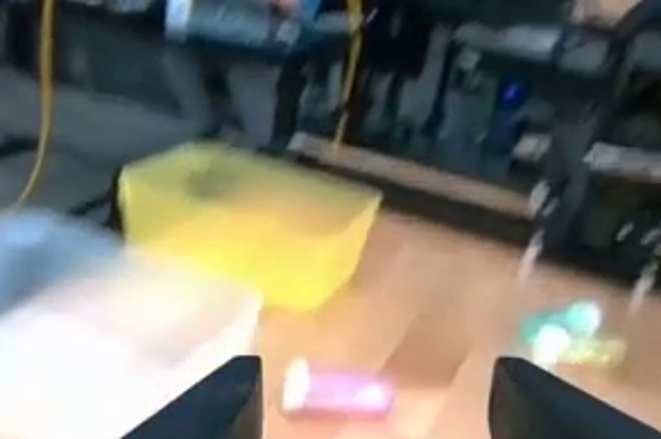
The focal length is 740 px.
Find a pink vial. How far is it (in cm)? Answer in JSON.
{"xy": [320, 392], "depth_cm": 44.2}
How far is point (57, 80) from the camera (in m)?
3.874
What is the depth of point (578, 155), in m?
0.561
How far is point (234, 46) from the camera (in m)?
2.151
